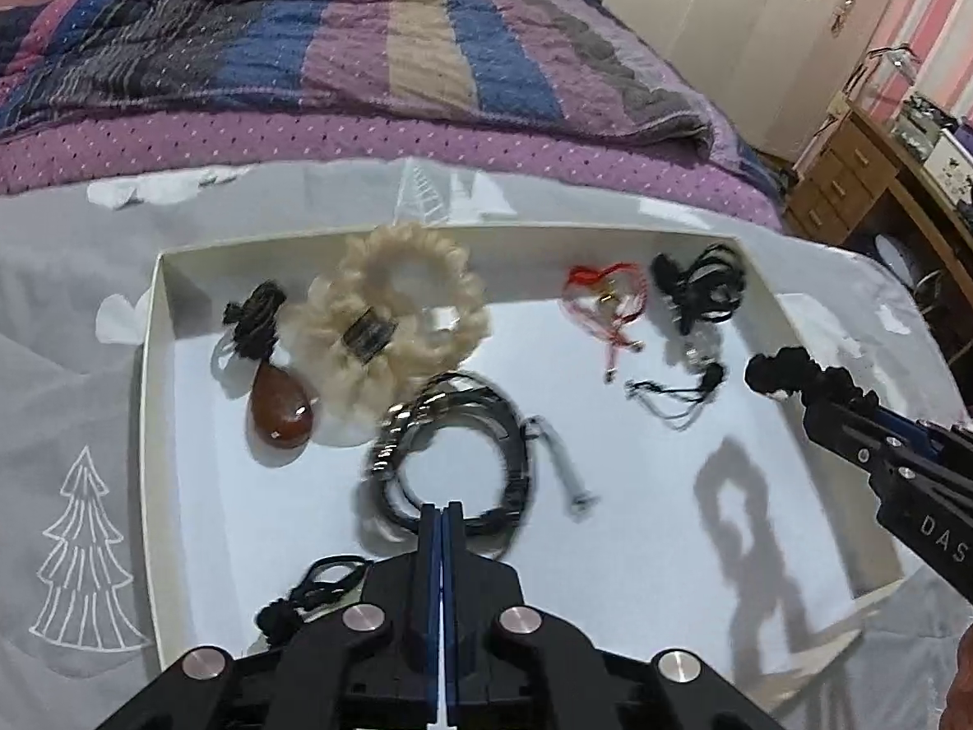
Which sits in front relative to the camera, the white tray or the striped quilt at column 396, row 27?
the white tray
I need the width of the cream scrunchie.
0.084 meters
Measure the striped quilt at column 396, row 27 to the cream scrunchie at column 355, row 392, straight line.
1.122 meters
